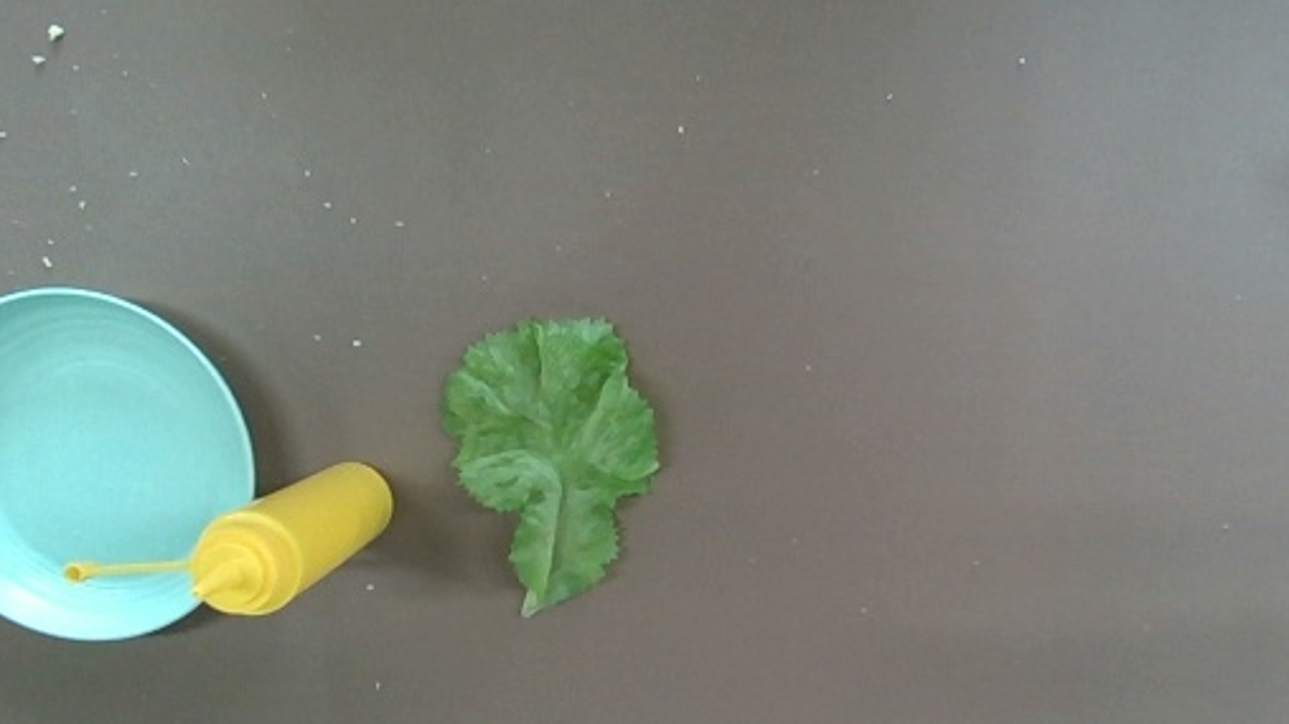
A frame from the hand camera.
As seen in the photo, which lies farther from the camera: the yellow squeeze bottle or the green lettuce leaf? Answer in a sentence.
Of the yellow squeeze bottle and the green lettuce leaf, the one sitting further away is the green lettuce leaf.
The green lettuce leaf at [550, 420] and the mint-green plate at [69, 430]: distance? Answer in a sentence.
Taking depth into account, the green lettuce leaf at [550, 420] and the mint-green plate at [69, 430] are 0.278 metres apart.
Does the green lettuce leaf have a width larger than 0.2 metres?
no
